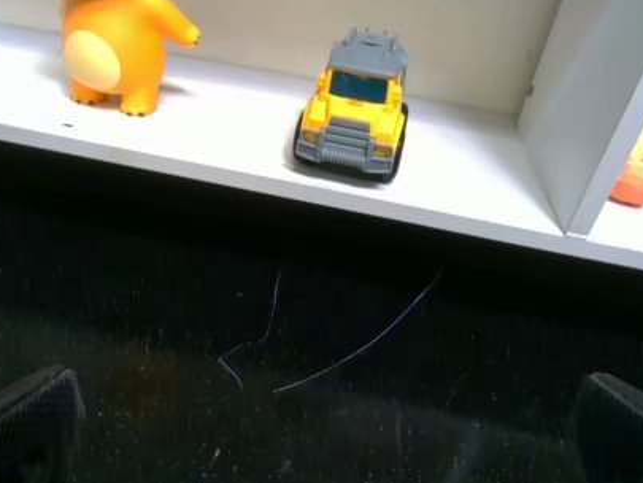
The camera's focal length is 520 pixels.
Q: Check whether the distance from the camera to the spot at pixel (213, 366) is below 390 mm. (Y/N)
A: Y
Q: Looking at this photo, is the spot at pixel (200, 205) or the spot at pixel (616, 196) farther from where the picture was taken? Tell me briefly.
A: The spot at pixel (200, 205) is further.
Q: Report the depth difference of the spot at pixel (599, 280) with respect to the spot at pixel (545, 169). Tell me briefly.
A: About 93 mm.
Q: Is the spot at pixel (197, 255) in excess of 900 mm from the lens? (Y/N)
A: N
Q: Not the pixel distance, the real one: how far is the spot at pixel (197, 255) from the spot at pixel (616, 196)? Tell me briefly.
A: Close to 291 mm.
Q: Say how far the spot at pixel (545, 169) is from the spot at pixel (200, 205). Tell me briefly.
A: The distance is about 270 mm.
